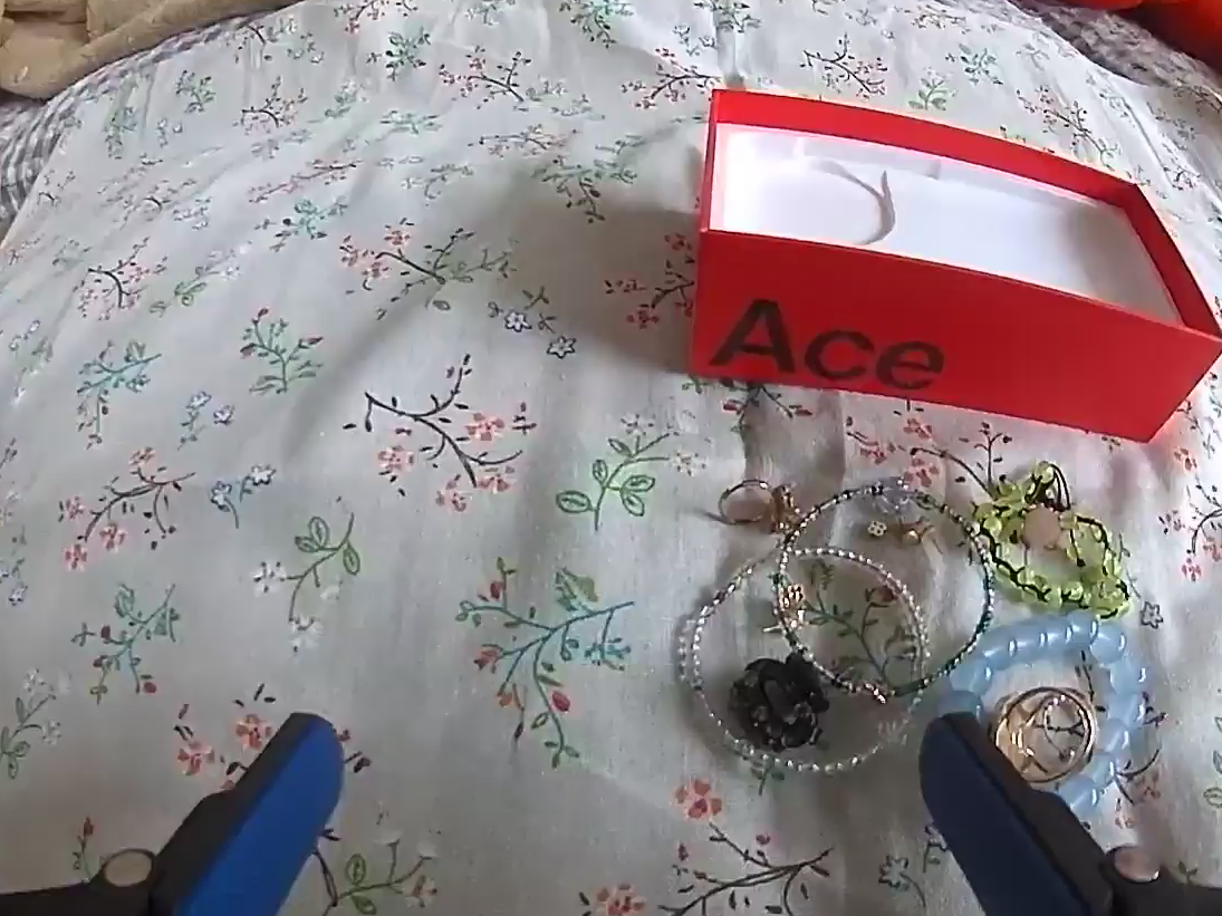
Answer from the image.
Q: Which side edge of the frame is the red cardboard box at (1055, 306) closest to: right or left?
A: right
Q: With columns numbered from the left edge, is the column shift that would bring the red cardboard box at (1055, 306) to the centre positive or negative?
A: negative
